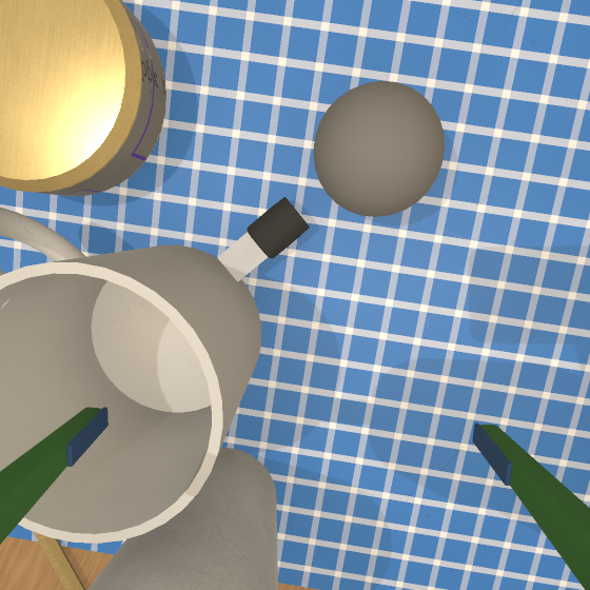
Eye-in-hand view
- What's the planar correction from the current tool axis to the ball in m? Just the number. Use signs: + is right and up.
= 0.028, 0.077
- In the tool frame, what's the up-or-down component of the offset to the cup seen at (208, 537) from the tool axis in m? Just the number. Use signs: + is up.
= -0.047
- Moving forward 0.02 m along where it's aimed, does the hand stay short of the ball?
= yes
- Lateral offset, tool tip to the can in m? Just the number. Count right as positive.
= -0.076
- How far is the plug from the fingertips, broken down into sideways, up-down and forward-back in m? Just the number. Use signs: + is right and up and forward.
= -0.012, 0.046, 0.069
- Side of the mug seen at (121, 370) with respect to the end effector: left or right?
= left
